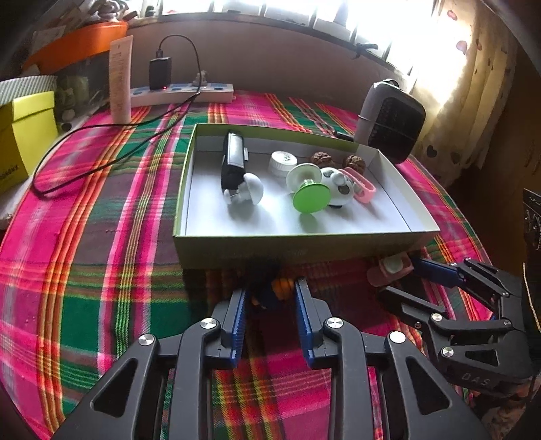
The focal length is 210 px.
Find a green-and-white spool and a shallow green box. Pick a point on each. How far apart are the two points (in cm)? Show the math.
Green-and-white spool: at (309, 189), depth ≈ 15.8 cm
Shallow green box: at (287, 252), depth ≈ 12.9 cm
Offset across the image ≈ 5.0 cm
Depth offset = 15.8 − 12.9 = 2.9 cm
Distance = √(offset across the image² + depth offset²) = √(5.0² + 2.9²) = 5.8 cm
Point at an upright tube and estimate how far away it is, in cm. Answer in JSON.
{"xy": [120, 81], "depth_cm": 17.8}
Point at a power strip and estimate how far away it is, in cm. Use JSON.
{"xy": [182, 92], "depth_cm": 29.6}
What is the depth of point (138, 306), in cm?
10.3
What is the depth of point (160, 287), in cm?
11.5
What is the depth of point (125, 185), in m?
0.160
